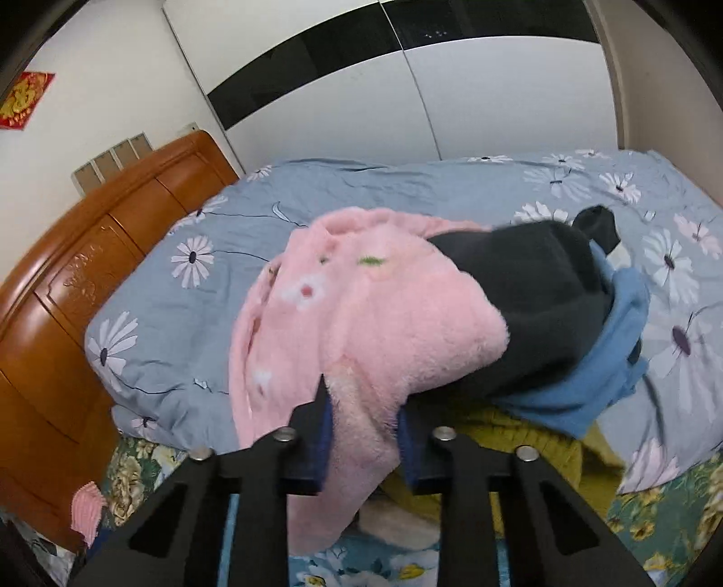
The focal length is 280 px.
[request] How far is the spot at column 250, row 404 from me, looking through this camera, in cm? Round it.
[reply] It's about 20 cm away.
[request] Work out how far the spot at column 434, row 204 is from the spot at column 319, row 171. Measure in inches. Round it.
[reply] Around 21 in, point to point.
